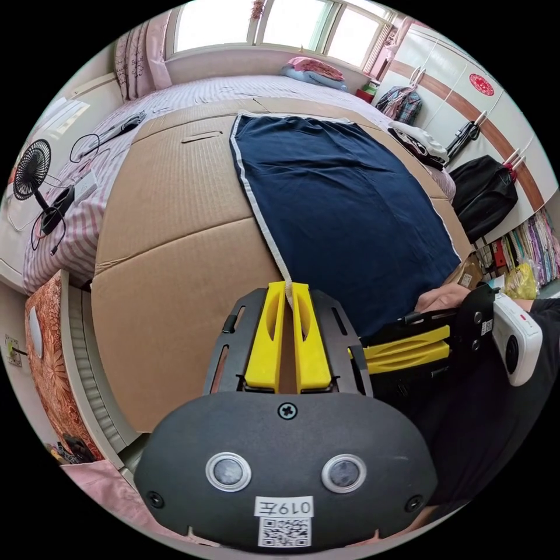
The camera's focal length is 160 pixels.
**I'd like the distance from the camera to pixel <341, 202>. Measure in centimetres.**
Around 36.6 centimetres

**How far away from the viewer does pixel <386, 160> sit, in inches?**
Around 20.3 inches

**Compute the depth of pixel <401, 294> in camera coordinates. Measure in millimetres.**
Around 329 millimetres

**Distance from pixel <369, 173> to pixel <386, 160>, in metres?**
Around 0.256 metres

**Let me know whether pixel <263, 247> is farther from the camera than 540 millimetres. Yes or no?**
No

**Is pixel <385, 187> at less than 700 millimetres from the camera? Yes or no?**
Yes

